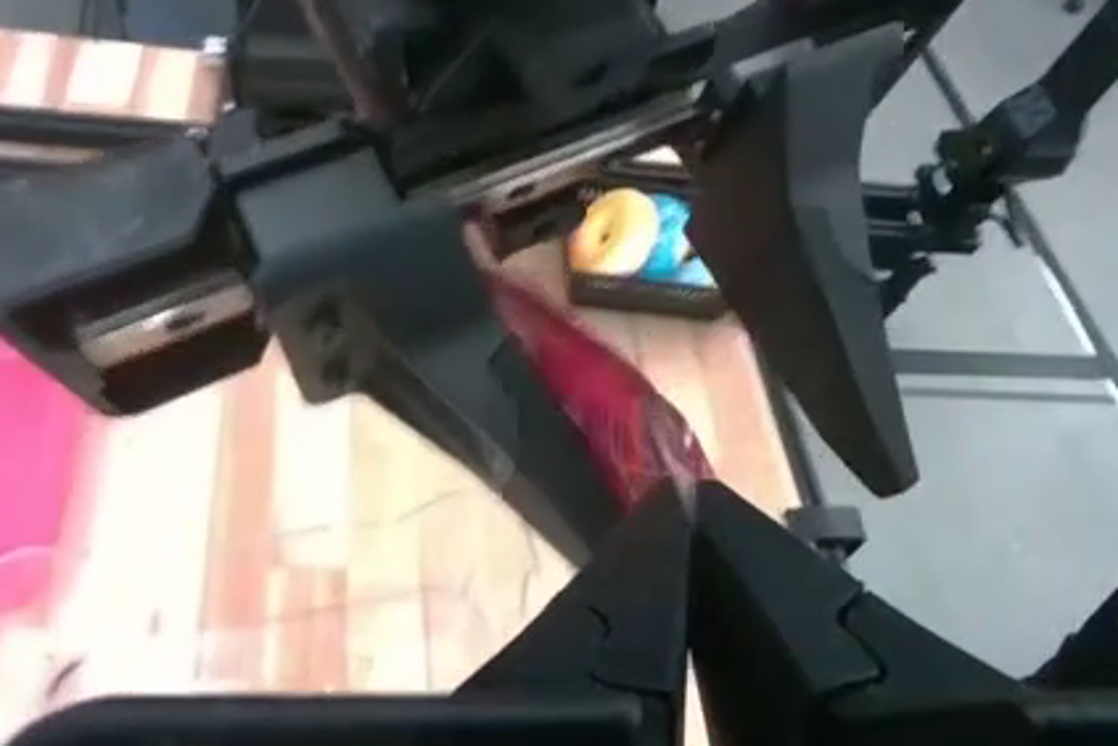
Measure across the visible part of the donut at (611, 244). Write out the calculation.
True span ≈ 6.6 cm
Opposite edges: (614, 191), (614, 273)
Span in pixels = 273 - 191 = 82 px
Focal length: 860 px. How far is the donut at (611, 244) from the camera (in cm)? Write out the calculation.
Depth = focal length · true span / span in pixels = 860 · 6.6 / 82 = 69.2 cm
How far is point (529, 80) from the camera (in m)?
0.144
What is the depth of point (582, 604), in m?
0.072
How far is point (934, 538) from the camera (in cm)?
173.0
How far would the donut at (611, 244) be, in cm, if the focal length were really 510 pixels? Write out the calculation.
Depth = focal length · true span / span in pixels = 510 · 6.6 / 82 = 41.0 cm
